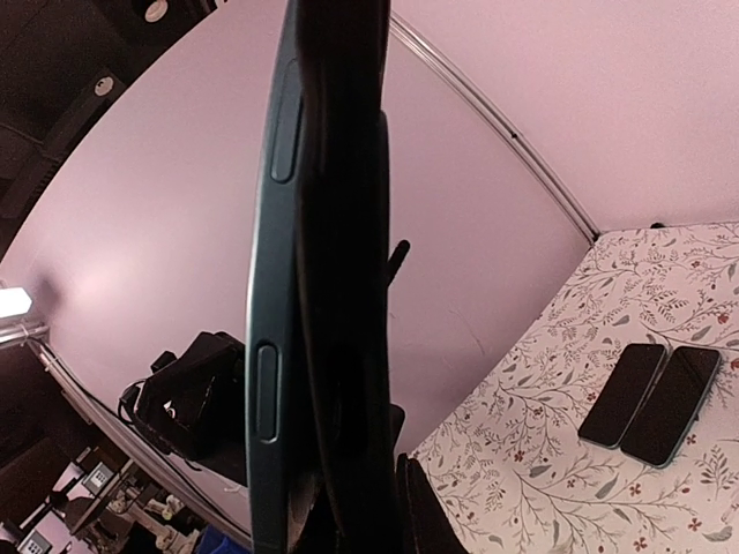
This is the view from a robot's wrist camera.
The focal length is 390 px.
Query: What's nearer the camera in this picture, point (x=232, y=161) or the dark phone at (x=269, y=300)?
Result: The dark phone at (x=269, y=300)
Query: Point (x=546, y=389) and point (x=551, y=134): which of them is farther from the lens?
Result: Point (x=551, y=134)
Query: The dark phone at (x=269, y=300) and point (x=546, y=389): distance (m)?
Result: 0.578 metres
